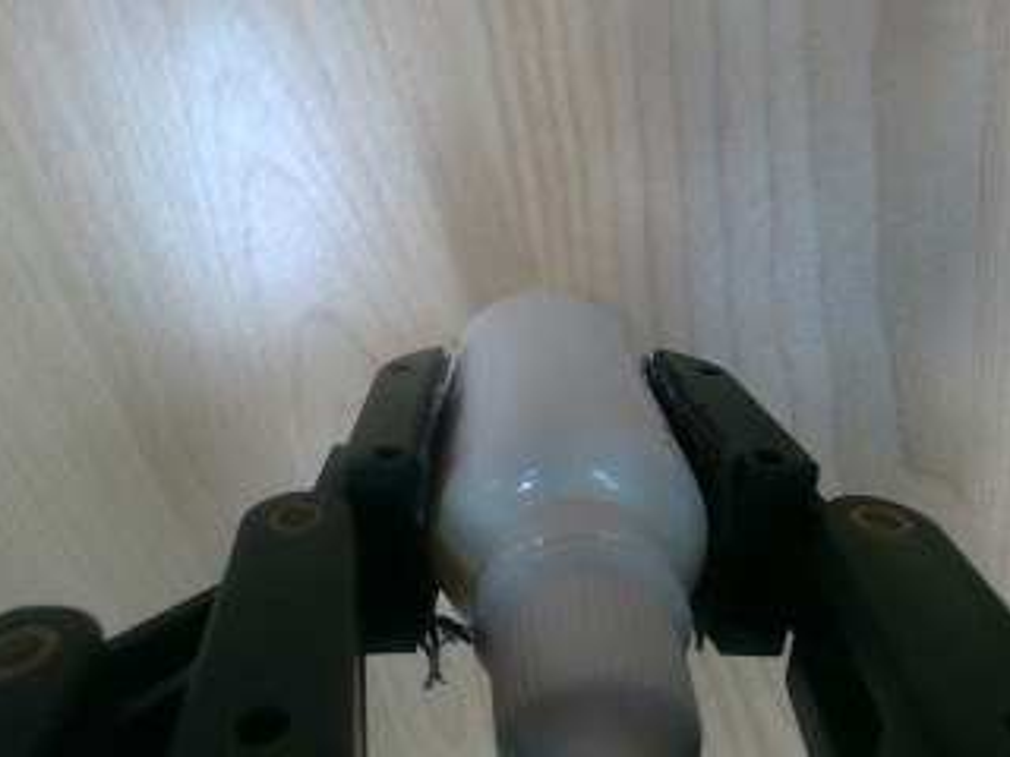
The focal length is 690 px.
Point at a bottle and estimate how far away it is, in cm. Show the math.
Position in the image: (566, 506)
Edges: (430, 523), (705, 523)
Apparent size = 705 - 430 = 275 px
Real size ≈ 3.1 cm
Depth = focal length * real size / apparent size = 690 * 3.1 / 275 = 7.8 cm
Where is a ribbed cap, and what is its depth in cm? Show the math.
Position in the image: (585, 607)
Edges: (481, 651), (683, 651)
Apparent size = 683 - 481 = 202 px
Real size ≈ 1.8 cm
Depth = focal length * real size / apparent size = 690 * 1.8 / 202 = 6.1 cm
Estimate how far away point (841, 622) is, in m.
0.064
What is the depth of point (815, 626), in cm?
7.1
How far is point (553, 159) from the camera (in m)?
0.126
